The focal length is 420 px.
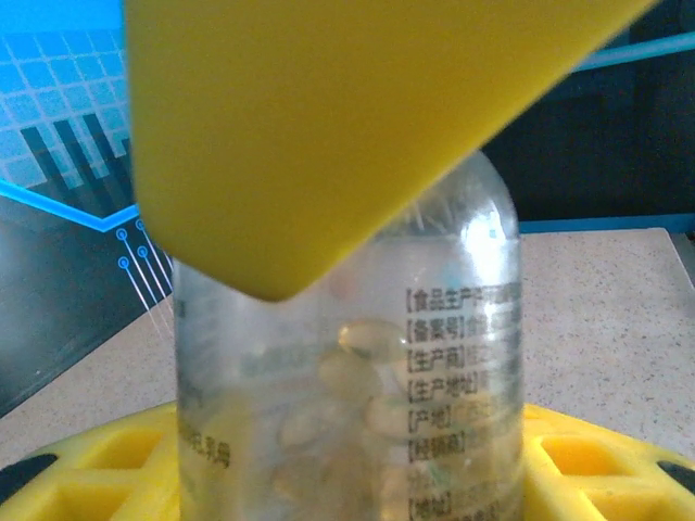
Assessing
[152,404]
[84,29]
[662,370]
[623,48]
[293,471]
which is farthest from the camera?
[84,29]

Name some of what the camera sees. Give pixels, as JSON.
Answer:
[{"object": "see-through vial", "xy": [358, 379]}]

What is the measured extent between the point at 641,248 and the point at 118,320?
70.7 cm

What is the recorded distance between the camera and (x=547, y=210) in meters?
0.633

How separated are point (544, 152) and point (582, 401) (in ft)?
1.286

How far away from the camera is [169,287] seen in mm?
704

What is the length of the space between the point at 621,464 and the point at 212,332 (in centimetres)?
6.2

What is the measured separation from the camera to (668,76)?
503 millimetres

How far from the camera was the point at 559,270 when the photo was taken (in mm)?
494

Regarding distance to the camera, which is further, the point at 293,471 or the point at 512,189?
the point at 512,189

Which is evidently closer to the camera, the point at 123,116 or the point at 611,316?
the point at 611,316

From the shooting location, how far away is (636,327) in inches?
14.93

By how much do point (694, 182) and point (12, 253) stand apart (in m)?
0.860

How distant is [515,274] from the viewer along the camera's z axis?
0.197 ft

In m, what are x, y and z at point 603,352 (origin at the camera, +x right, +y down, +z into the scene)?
(0.221, 0.080, 0.362)

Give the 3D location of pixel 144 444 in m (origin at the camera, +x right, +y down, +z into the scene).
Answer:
(-0.034, 0.031, 0.070)

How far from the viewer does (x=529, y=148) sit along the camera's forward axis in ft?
1.982

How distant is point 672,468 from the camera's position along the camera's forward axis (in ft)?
0.197
